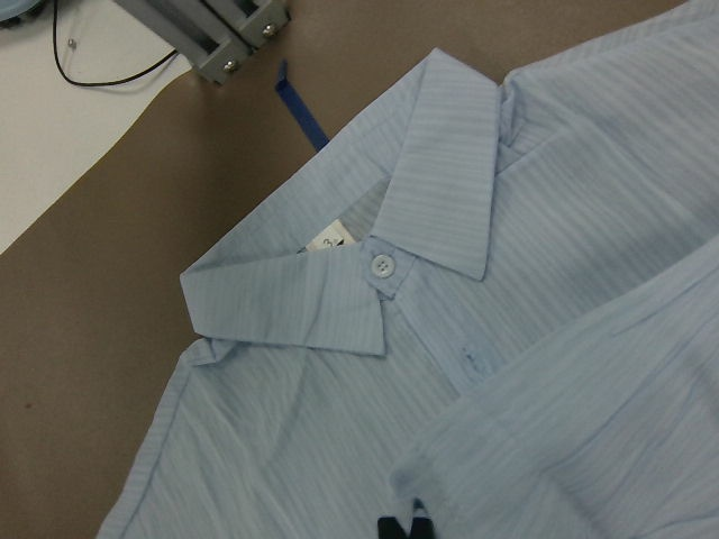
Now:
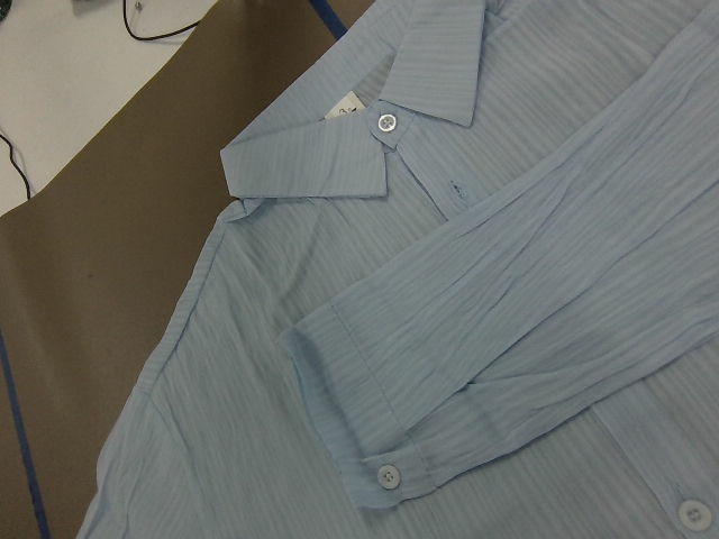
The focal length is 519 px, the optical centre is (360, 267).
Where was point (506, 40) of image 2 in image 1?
[522, 180]
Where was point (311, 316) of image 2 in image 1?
[300, 494]
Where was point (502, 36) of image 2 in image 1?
[518, 174]
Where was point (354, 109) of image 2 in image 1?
[341, 242]
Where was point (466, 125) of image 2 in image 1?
[478, 278]
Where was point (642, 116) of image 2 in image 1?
[688, 297]
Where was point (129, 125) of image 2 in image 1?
[68, 224]
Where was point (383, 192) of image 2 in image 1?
[381, 351]
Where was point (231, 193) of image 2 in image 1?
[196, 330]
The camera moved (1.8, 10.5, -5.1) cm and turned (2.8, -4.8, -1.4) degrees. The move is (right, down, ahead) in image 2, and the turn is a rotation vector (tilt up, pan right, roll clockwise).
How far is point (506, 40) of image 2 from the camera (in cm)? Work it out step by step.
In image 1: (522, 180)
Lens distortion: small
With the camera's turn undone = (522, 180) rotated by (-2.8, 4.8, 1.4) degrees = (572, 208)
Shift in y = 208 - 40 = 168 px
Pixels from centre = 208 - 267 = -59 px
Depth = (focal length * move down - pixels from centre * move ahead) / shift = (519 * 10.5 - (-59) * (-5.1)) / 168 = (5449.5 - 300.9) / 168 = 5148.6 / 168 = 30.6 cm
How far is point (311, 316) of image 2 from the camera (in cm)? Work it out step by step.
In image 1: (300, 494)
Lens distortion: small
With the camera's turn undone = (300, 494) rotated by (-2.8, 4.8, 1.4) degrees = (337, 522)
Shift in y = 522 - 316 = 206 px
Pixels from centre = 522 - 267 = 255 px
Depth = (focal length * move down - pixels from centre * move ahead) / shift = (519 * 10.5 - 255 * (-5.1)) / 206 = (5449.5 - (-1300.5)) / 206 = 6750 / 206 = 32.8 cm
